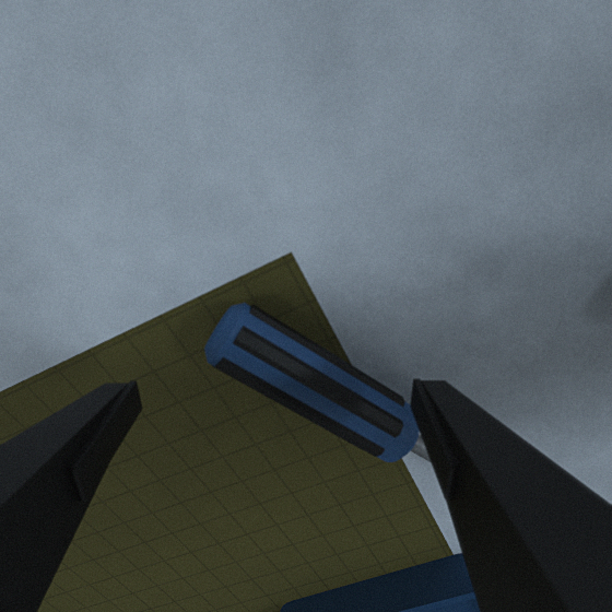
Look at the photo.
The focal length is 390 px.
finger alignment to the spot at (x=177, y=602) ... left: 0.062 metres; down: 0.168 metres
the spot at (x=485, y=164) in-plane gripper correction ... right: 0.060 metres; up: 0.056 metres
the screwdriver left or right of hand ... right
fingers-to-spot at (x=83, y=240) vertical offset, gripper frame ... up: 0.033 metres
